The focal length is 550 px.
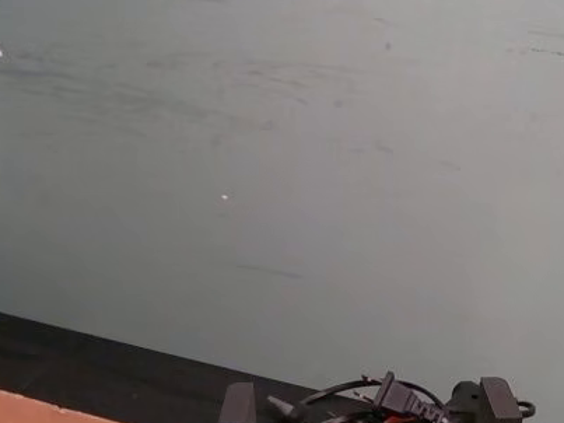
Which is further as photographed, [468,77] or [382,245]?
[382,245]

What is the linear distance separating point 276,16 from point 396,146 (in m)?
0.206

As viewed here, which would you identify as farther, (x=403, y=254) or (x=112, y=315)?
(x=112, y=315)

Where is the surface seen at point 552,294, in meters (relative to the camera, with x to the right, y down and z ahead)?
(0.327, 0.101, 0.640)

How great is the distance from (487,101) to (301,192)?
0.245 meters

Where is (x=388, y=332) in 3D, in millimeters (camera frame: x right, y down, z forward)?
(139, 158, 710)

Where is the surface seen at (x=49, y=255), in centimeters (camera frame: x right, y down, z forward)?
(-33.3, 6.4, 81.9)

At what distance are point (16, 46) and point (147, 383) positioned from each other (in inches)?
21.38

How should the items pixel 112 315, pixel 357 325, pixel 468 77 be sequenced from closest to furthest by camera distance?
pixel 468 77 → pixel 357 325 → pixel 112 315

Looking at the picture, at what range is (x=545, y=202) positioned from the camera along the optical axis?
0.615 metres

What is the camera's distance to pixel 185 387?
1.304 ft

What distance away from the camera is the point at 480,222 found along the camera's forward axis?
2.102ft

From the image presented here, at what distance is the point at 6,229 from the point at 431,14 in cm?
65.4

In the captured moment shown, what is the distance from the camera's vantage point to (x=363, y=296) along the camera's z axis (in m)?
0.706

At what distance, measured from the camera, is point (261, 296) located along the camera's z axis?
2.443 feet

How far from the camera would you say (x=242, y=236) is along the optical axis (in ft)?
2.390

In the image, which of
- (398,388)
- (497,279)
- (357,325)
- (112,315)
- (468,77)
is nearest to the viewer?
(398,388)

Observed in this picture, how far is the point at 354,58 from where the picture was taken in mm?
632

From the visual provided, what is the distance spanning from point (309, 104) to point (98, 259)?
14.88 inches

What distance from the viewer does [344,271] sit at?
0.703m

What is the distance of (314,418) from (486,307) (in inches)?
15.72

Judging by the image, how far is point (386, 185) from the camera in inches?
25.99

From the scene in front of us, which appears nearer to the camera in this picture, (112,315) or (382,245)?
(382,245)
